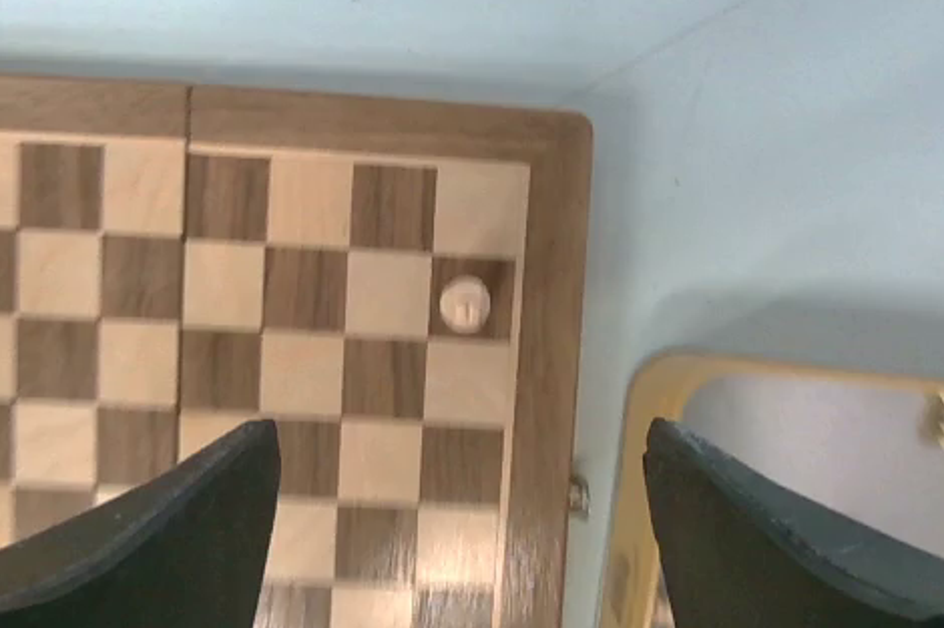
### Measured only along the gripper's pointing direction, how far away from the fingertips is the chequered wooden board at (107,299)?
~105 mm.

### How much left-right adjustment before the fingers are lined up with the chequered wooden board at (107,299)?
125 mm left.

